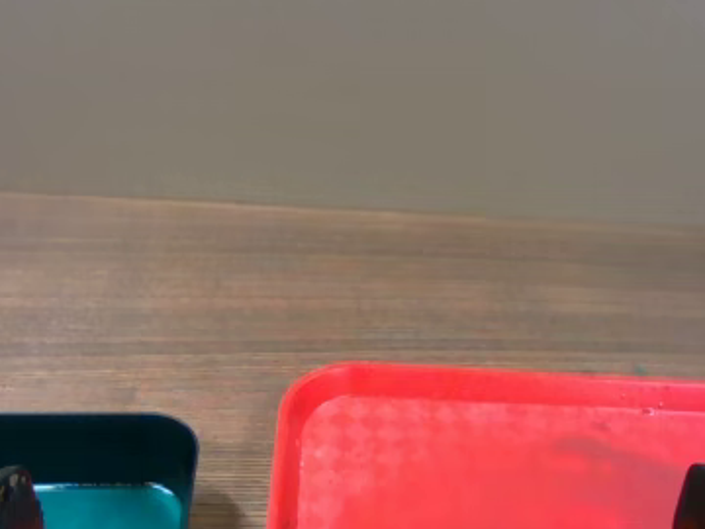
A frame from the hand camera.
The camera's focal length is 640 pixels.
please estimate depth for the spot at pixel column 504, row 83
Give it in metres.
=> 0.577 metres
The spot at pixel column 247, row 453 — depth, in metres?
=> 0.333 metres
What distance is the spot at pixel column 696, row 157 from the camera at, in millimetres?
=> 631 millimetres
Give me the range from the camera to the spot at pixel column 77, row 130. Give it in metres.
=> 0.563 metres
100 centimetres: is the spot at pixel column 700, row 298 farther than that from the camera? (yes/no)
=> no
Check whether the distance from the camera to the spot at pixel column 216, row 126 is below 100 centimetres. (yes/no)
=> yes
